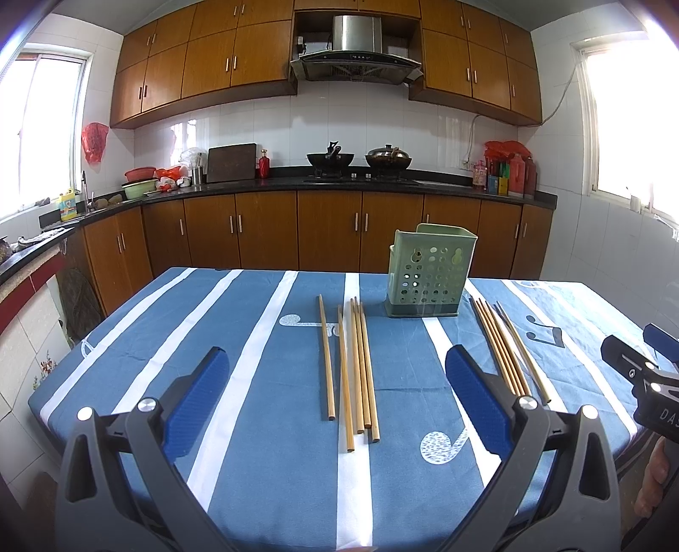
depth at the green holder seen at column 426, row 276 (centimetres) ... 40
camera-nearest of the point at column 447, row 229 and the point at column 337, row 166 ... point at column 447, row 229
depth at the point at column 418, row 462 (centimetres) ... 19
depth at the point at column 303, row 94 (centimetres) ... 168
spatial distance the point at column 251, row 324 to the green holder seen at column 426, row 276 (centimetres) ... 28
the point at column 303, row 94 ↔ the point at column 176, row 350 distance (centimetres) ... 207
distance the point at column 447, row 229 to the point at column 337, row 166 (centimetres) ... 136
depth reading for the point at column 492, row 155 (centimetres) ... 176
